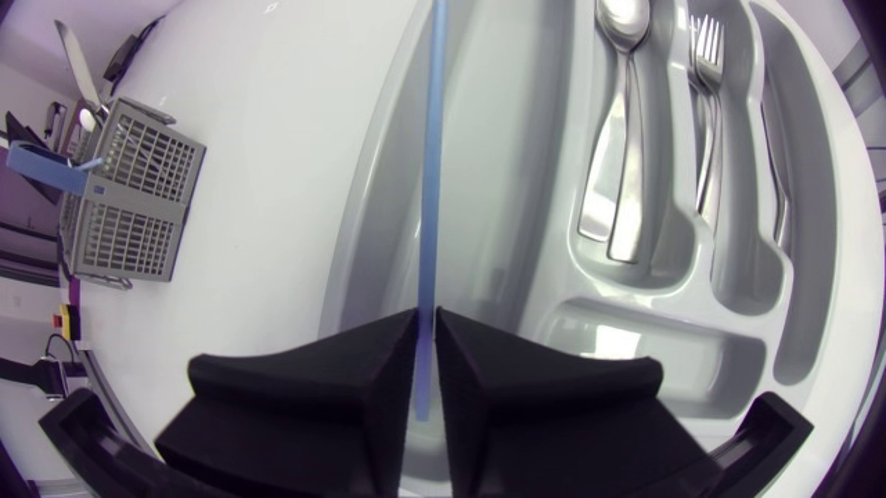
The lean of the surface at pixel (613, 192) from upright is 87°.
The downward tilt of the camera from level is 75°.
